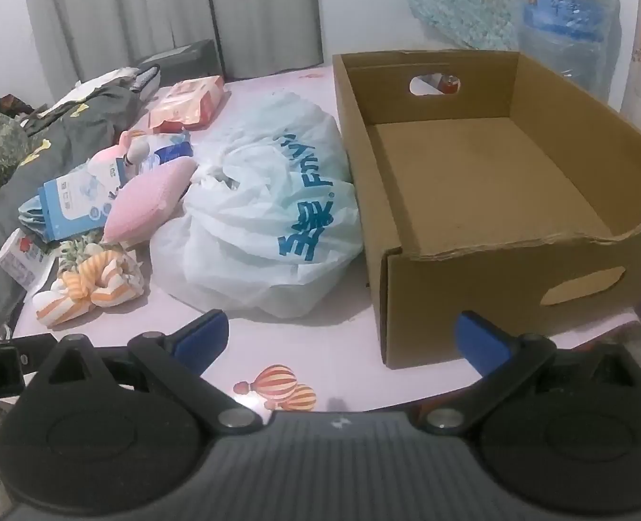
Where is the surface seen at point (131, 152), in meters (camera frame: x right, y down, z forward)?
(-0.233, -0.126, 0.373)

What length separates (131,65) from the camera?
2138mm

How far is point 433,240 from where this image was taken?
325 mm

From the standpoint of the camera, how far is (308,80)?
0.704 meters

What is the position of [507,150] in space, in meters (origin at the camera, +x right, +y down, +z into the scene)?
(0.253, -0.148, 0.416)

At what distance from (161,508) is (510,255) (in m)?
0.173

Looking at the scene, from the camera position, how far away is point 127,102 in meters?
0.606

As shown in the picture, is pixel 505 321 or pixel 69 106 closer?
pixel 505 321

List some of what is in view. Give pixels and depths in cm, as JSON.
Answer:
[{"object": "empty box", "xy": [502, 188], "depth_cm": 36.3}]

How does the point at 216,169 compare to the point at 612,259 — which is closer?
the point at 612,259

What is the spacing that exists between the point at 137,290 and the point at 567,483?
0.341 metres

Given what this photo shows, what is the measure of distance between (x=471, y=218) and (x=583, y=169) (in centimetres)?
16.8

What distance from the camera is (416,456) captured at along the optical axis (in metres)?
0.048

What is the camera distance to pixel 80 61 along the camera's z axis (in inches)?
80.49

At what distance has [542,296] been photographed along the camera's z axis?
0.190 meters

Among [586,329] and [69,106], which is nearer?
[586,329]

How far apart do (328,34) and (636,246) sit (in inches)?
93.76

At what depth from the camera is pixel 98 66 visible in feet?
6.894
